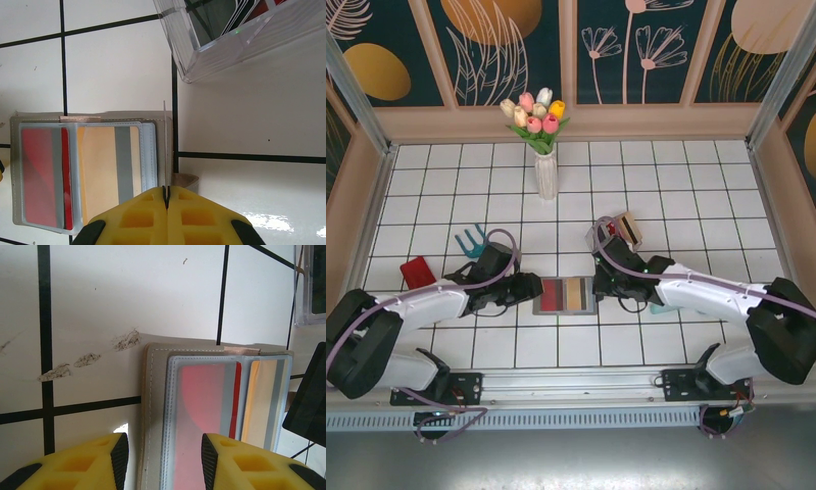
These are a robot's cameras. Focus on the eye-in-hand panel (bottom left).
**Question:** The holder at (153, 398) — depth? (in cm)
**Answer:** 10.2 cm

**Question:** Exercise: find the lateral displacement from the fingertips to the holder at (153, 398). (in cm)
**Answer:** Left 0.6 cm

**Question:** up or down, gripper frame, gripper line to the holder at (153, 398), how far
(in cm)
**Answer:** Up 1.3 cm

